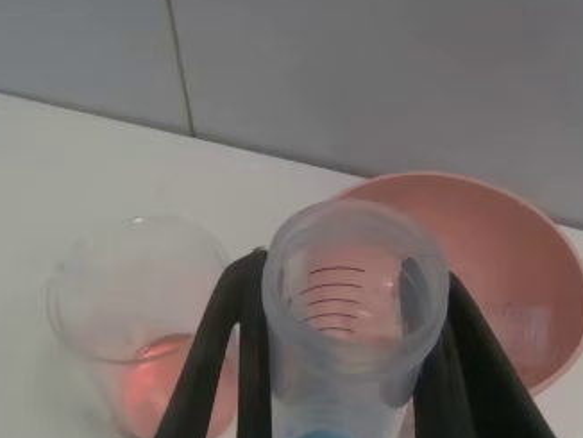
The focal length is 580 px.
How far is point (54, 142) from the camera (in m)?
0.47
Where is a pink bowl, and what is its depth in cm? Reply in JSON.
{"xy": [514, 260], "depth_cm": 33.3}
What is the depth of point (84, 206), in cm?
42.6
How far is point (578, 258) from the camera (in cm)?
29.8
